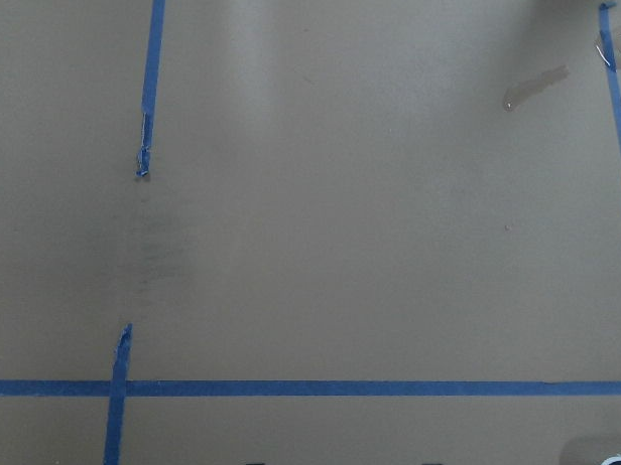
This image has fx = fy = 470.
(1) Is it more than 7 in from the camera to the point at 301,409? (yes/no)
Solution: yes
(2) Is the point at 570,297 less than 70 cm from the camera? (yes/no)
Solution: yes
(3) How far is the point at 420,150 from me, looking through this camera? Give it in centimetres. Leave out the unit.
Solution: 37.8
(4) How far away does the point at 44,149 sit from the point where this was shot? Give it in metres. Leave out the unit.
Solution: 0.341
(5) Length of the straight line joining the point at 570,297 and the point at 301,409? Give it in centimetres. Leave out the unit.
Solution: 22.2
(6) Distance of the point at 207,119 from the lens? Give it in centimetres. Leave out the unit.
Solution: 36.3
